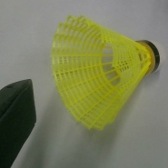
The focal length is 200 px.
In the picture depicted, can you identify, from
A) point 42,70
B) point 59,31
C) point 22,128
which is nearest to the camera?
point 22,128

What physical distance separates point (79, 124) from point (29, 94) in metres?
0.053

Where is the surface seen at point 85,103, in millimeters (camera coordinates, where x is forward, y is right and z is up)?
(136, 2, -14)

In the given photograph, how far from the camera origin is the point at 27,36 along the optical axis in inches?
6.03

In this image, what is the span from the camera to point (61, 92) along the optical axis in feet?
0.453

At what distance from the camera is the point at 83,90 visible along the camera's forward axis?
14.0cm

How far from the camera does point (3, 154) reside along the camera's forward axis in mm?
71

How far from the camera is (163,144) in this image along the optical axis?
0.446 feet

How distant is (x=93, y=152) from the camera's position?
4.98 inches

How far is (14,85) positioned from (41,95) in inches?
1.97

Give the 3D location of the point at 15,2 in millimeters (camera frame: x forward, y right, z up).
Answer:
(165, -57, 68)

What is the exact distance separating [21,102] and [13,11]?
10.7cm

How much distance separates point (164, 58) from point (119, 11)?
0.067 meters

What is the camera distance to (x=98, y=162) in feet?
0.410

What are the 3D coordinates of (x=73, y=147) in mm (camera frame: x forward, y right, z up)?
(126, -6, -40)

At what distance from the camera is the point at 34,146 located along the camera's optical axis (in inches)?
4.84

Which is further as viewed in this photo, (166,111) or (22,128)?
(166,111)

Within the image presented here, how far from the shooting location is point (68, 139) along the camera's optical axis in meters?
0.128

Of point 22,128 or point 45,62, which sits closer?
point 22,128

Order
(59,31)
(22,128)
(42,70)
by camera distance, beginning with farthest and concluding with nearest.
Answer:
(42,70) → (59,31) → (22,128)

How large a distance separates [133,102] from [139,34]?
0.066 metres

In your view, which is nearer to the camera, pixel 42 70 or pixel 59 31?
pixel 59 31

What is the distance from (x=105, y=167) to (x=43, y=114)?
52 mm
